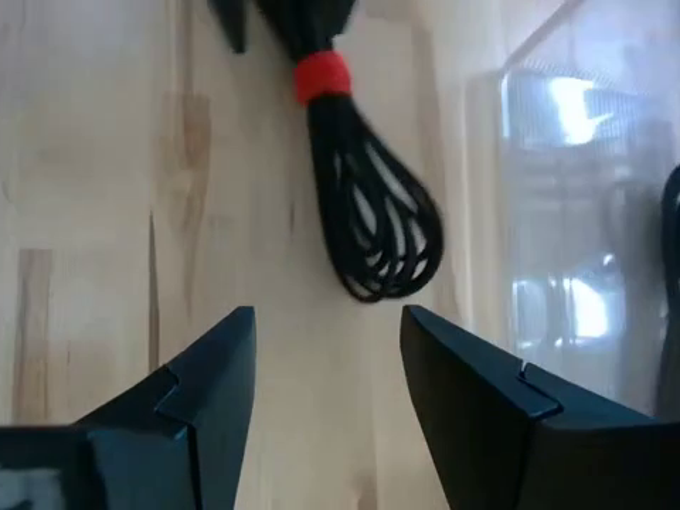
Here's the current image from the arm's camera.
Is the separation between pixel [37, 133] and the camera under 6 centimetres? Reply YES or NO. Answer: NO.
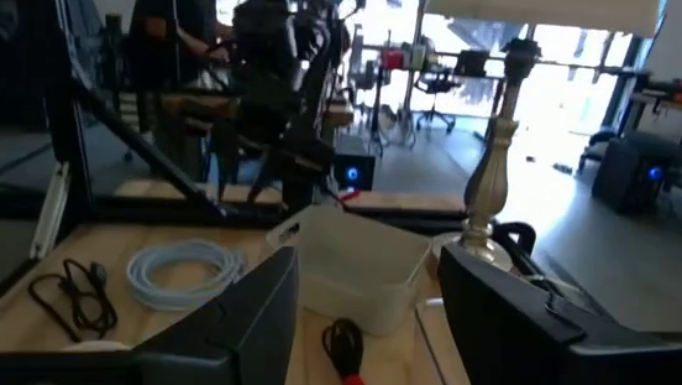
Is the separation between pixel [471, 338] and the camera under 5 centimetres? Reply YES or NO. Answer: NO.
